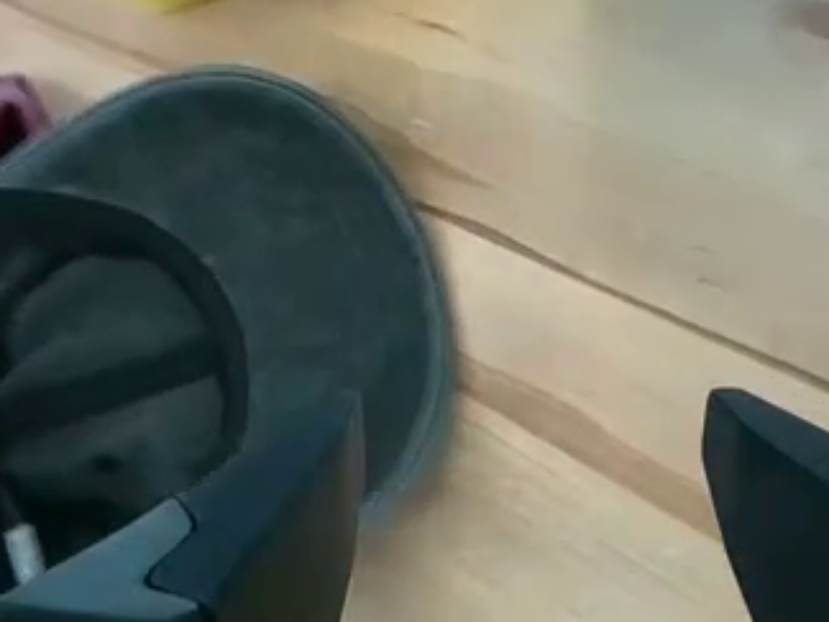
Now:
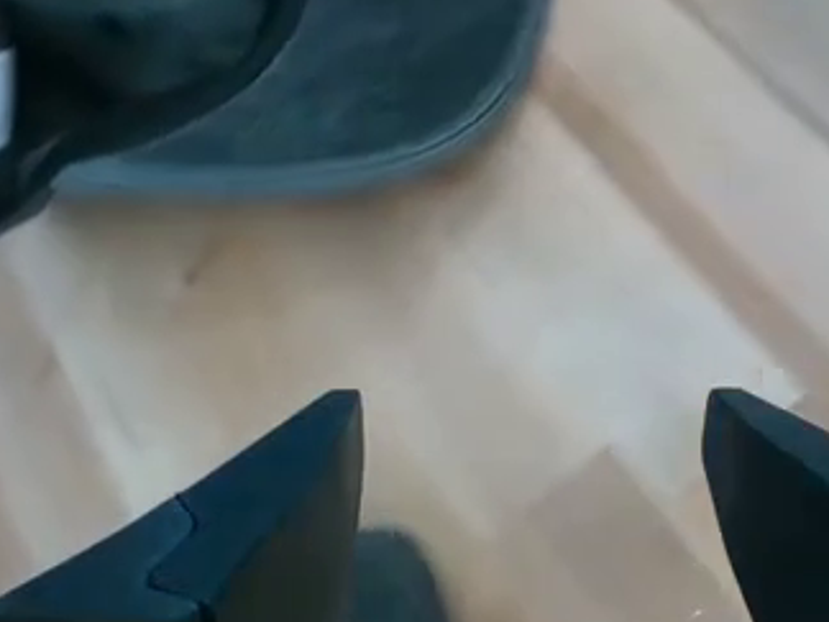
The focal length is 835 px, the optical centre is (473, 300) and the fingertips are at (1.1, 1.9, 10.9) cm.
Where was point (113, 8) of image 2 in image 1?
[97, 448]
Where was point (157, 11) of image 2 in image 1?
[133, 435]
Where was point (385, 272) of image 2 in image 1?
[402, 609]
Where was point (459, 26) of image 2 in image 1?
[380, 359]
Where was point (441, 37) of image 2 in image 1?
[369, 374]
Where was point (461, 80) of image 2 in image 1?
[399, 409]
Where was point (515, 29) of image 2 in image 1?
[428, 344]
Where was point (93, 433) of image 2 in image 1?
out of view
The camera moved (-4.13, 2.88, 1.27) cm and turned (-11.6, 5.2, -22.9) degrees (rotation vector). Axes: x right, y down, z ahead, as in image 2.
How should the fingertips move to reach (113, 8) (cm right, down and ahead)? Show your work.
Same point in image 1: (97, 448)
Lens distortion: small
With the camera's turn undone = (97, 448) rotated by (11.6, -5.2, 22.9) degrees = (6, 104)
Shift in x = 6 - 113 = -107 px
Pixels from centre = 6 - 473 = -467 px
Depth = (focal length * move right - pixels from centre * move ahead) / shift = (835 * (-4.13) - (-467) * 1.27) / (-107) = (-3448.55 - (-593.09)) / (-107) = -2855.46 / (-107) = 26.7 cm
Right of the camera = (x - centre x) * depth / focal length = (113 - 473) * 26.7 / 835 = -11.5 cm
Down from the camera = (y - centre y) * depth / focal length = (8 - 300) * 26.7 / 835 = -9.3 cm
Offset = (right, down, depth) - fingertips = (-11.5, -9.3, 26.7) - (1.1, 1.9, 10.9) = (-12.6, -11.2, 15.8) cm
Would closing now pinch that exact spot? no
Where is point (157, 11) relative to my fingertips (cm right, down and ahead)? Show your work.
Same point in image 1: (133, 435)
Lens distortion: small
With the camera's turn undone = (133, 435) rotated by (11.6, -5.2, 22.9) degrees = (48, 106)
Shift in x = 48 - 157 = -109 px
Pixels from centre = 48 - 473 = -425 px
Depth = (focal length * move right - pixels from centre * move ahead) / shift = (835 * (-4.13) - (-425) * 1.27) / (-109) = (-3448.55 - (-539.75)) / (-109) = -2908.8 / (-109) = 26.7 cm
Right of the camera = (x - centre x) * depth / focal length = (157 - 473) * 26.7 / 835 = -10.1 cm
Down from the camera = (y - centre y) * depth / focal length = (11 - 300) * 26.7 / 835 = -9.2 cm
Offset = (right, down, depth) - fingertips = (-10.1, -9.2, 26.7) - (1.1, 1.9, 10.9) = (-11.2, -11.1, 15.8) cm
Would closing now pinch that exact spot? no
